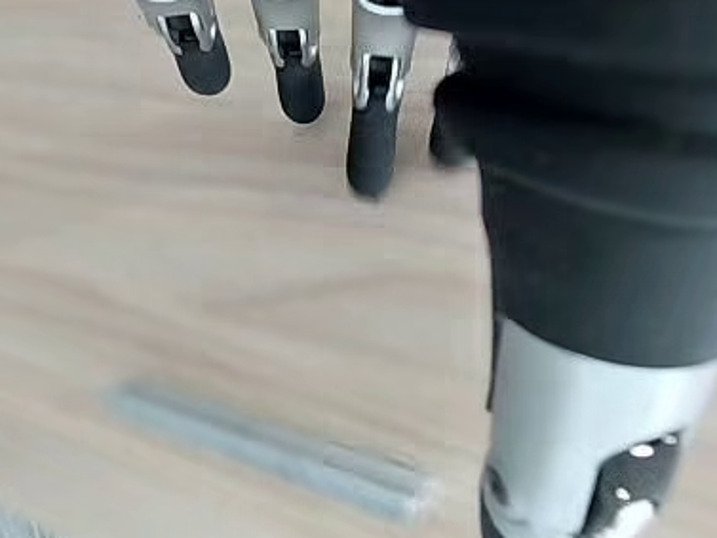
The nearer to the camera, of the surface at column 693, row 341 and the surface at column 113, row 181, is the surface at column 693, row 341.
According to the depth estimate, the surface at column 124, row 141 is 12in from the camera.
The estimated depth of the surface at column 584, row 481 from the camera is 3in.
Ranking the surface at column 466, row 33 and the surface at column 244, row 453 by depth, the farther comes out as the surface at column 244, row 453.
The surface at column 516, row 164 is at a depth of 3in.
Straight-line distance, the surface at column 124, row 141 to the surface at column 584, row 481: 11in.
